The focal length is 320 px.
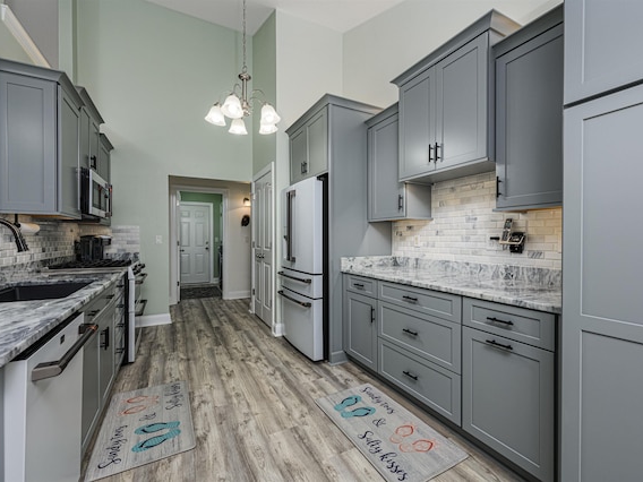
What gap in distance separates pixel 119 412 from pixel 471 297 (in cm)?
243

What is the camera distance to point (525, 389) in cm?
149

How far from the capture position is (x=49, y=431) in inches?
42.5

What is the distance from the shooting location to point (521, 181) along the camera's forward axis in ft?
5.88

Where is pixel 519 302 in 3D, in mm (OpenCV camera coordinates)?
(946, 295, 1488)

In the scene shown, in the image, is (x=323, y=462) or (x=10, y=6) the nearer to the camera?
(x=323, y=462)

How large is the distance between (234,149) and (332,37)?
2031mm

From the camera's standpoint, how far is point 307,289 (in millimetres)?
3104

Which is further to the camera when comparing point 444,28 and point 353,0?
point 353,0

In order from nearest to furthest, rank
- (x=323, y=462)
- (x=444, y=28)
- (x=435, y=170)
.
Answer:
1. (x=323, y=462)
2. (x=435, y=170)
3. (x=444, y=28)

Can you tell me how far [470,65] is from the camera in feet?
6.55

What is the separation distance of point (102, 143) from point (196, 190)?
2.08 meters

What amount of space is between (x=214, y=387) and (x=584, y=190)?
2.71m

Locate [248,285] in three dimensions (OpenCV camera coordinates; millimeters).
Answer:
(-1423, 877, 6234)

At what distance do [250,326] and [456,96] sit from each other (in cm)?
356

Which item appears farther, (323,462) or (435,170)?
(435,170)

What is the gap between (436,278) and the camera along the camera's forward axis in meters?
2.23

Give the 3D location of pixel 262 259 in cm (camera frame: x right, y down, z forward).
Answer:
(-82, 26, 442)

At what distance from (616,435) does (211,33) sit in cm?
574

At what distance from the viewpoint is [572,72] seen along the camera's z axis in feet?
4.08

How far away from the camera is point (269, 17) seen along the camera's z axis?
4129mm

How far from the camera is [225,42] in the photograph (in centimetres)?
468

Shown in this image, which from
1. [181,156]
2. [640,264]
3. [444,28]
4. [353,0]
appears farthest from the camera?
[181,156]
